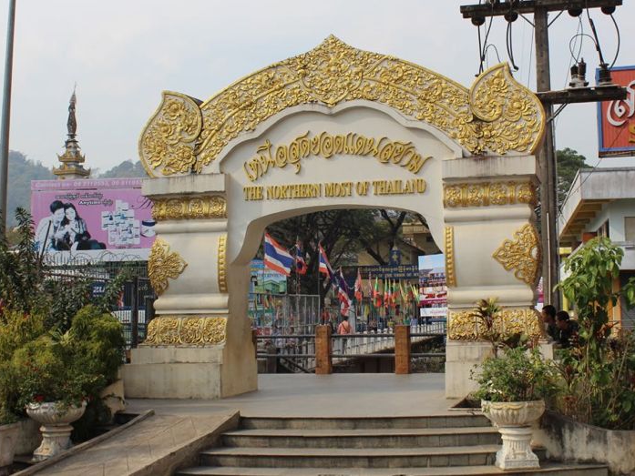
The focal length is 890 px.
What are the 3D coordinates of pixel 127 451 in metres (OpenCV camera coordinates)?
(-1.86, 2.10, 8.83)

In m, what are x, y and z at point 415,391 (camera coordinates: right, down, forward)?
(1.34, 2.10, 12.09)

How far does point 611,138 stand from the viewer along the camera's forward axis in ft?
81.0

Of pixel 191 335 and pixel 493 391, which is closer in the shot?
pixel 493 391

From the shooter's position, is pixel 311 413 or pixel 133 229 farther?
pixel 133 229

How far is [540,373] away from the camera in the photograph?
8.43m

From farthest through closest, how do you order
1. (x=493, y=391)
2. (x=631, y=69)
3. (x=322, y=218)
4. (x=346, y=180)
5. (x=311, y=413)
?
1. (x=322, y=218)
2. (x=631, y=69)
3. (x=346, y=180)
4. (x=311, y=413)
5. (x=493, y=391)

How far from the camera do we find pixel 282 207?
12047 mm

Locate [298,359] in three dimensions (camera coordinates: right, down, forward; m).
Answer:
(-0.58, 3.70, 27.10)

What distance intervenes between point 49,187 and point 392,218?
1654cm

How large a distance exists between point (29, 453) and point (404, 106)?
6078 millimetres

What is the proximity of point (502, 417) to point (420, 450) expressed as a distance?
3.55ft

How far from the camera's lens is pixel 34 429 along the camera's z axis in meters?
9.50

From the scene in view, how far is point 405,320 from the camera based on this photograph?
40.3m

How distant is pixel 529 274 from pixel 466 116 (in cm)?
219

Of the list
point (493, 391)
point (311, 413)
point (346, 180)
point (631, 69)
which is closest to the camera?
point (493, 391)

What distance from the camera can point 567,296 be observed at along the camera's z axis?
9231 millimetres

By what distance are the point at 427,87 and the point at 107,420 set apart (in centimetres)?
571

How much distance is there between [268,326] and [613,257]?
1884 cm

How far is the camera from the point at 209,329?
1210 cm

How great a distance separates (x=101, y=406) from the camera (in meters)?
10.3

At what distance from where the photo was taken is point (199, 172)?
12.3m

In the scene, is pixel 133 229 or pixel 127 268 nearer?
pixel 127 268
